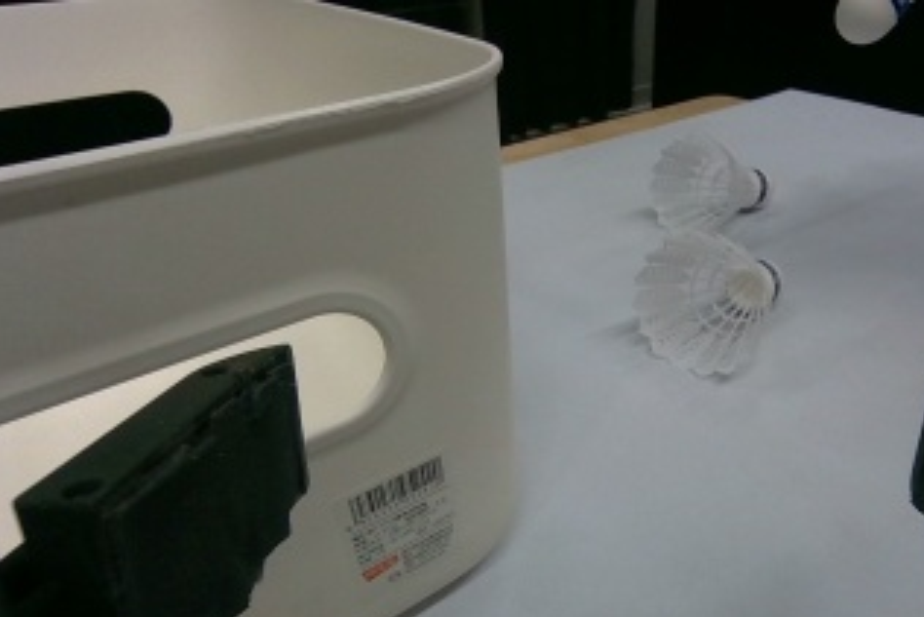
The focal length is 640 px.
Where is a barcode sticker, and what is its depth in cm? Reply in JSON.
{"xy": [396, 519], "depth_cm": 15.9}
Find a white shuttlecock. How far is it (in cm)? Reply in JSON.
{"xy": [706, 296], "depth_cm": 29.4}
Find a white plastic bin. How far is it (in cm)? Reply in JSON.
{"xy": [285, 217], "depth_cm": 10.8}
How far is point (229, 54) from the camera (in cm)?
29.4
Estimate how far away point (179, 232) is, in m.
0.100
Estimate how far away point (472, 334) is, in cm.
15.0
